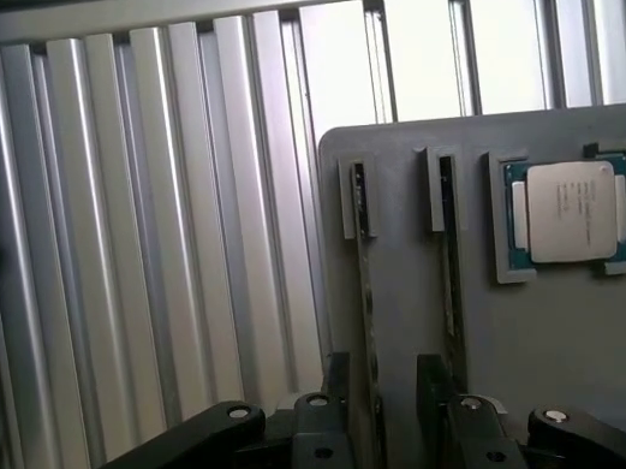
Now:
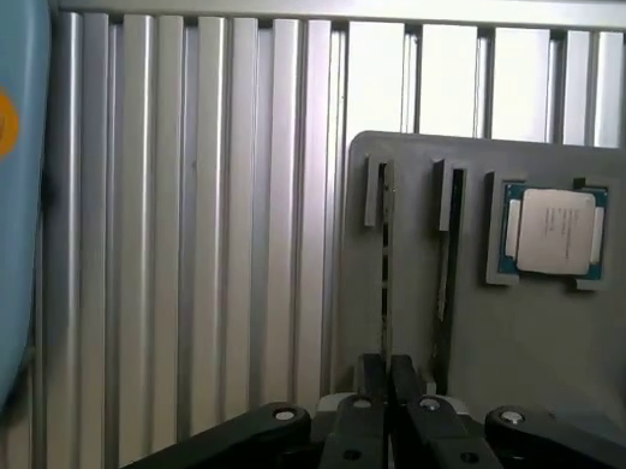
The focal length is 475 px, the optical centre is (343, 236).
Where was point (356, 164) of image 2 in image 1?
[328, 167]
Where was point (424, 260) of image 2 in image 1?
[423, 266]
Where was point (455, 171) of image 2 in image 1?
[442, 159]
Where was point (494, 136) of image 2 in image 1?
[484, 110]
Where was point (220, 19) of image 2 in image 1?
[153, 30]
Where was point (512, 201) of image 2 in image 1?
[514, 184]
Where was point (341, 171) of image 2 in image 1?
[316, 177]
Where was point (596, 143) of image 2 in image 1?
[606, 100]
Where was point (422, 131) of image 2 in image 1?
[400, 118]
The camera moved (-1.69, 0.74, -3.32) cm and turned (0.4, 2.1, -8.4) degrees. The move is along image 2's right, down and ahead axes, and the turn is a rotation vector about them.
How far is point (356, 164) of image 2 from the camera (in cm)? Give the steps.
Match in image 1: (328, 167)
Lens distortion: small
Corrected for the turn = (328, 167) rotated by (-0.4, -2.1, 8.4) degrees = (321, 168)
Parallax in x = 321 - 356 = -35 px
Pixels from centre = 321 - 343 = -22 px
Depth = (focal length * move right - pixels from centre * move ahead) / parallax = (475 * (-1.69) - (-22) * (-3.32)) / (-35) = (-802.75 - 73.04) / (-35) = -875.79 / (-35) = 25.0 cm
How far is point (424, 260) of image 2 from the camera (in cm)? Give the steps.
Match in image 1: (423, 266)
Lens distortion: small
Corrected for the turn = (423, 266) rotated by (-0.4, -2.1, 8.4) degrees = (400, 279)
Parallax in x = 400 - 424 = -24 px
Pixels from centre = 400 - 343 = 57 px
Depth = (focal length * move right - pixels from centre * move ahead) / parallax = (475 * (-1.69) - 57 * (-3.32)) / (-24) = (-802.75 - (-189.24)) / (-24) = -613.51 / (-24) = 25.6 cm
